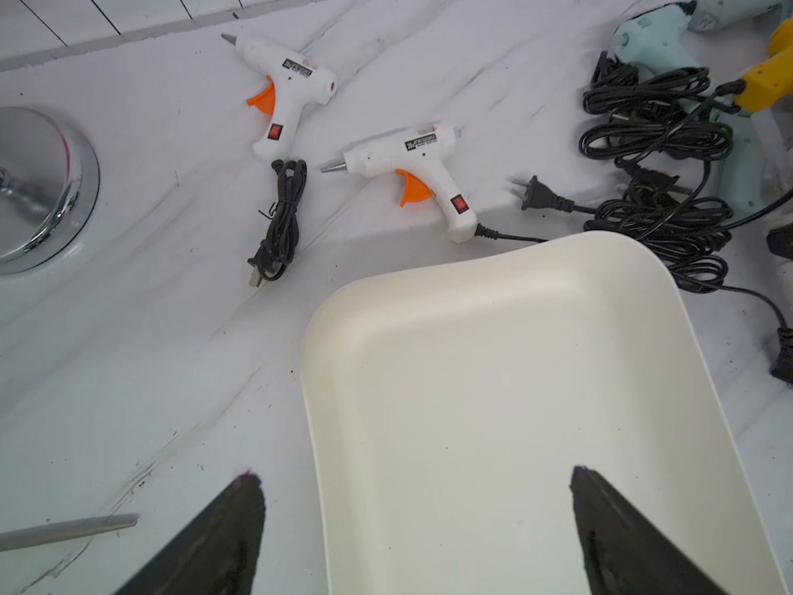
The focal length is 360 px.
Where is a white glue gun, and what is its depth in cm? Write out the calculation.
Position in the image: (302, 84)
Opposite edges: (257, 96), (334, 74)
Apparent size = √((334 - 257)² + (96 - 74)²) = 80 px
Actual size ≈ 7.8 cm
Distance from the camera = focal length × actual size / apparent size = 360 × 7.8 / 80 = 35.1 cm
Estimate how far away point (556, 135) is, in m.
0.346
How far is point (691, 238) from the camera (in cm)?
28.9
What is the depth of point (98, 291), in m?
0.310
